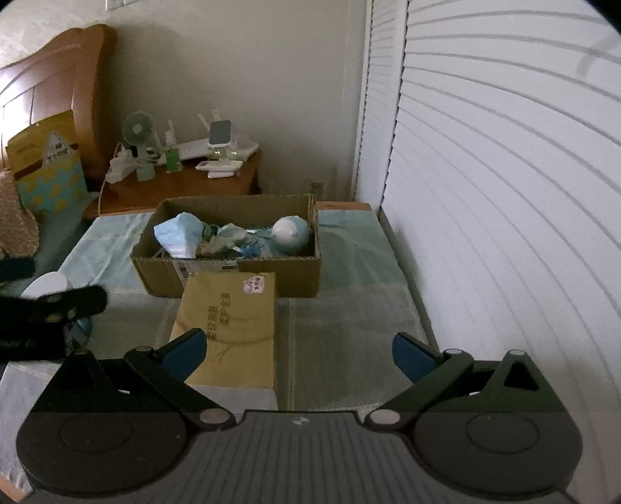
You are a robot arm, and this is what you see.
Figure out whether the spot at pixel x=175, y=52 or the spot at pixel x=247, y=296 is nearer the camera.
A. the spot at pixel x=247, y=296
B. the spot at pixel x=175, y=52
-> A
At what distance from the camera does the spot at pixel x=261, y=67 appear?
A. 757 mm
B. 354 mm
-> A
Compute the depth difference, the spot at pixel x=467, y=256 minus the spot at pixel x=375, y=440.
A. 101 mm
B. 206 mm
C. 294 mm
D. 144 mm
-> B
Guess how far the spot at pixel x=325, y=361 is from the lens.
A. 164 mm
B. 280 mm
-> B
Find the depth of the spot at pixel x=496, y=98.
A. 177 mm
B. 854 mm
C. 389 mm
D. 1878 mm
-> A
